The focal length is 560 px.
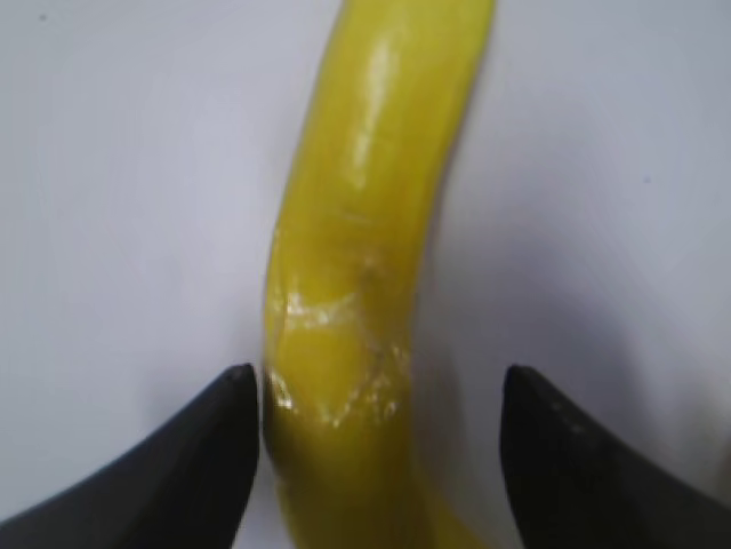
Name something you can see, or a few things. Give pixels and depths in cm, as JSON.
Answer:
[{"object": "banana", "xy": [359, 276], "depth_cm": 11.8}]

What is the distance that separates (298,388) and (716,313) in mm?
103

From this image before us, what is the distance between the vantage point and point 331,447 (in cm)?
11.4

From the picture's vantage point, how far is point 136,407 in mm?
147

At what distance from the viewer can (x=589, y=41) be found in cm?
13.6

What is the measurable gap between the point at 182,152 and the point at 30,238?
0.045m

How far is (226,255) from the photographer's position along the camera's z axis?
143mm

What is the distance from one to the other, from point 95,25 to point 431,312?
0.110m

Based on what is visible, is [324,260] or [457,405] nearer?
[324,260]

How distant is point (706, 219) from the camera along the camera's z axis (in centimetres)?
13.7

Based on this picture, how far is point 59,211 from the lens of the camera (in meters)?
0.144

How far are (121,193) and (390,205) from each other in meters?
0.071

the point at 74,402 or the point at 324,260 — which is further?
the point at 74,402

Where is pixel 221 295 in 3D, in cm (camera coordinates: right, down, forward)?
(-3.7, 1.0, 14.4)

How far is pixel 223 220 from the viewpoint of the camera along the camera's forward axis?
14.3 centimetres

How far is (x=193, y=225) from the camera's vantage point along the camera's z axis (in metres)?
0.143

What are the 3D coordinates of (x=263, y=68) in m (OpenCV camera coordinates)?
(-0.025, -0.046, 0.139)

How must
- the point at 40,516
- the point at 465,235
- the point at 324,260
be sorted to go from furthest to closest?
1. the point at 465,235
2. the point at 324,260
3. the point at 40,516
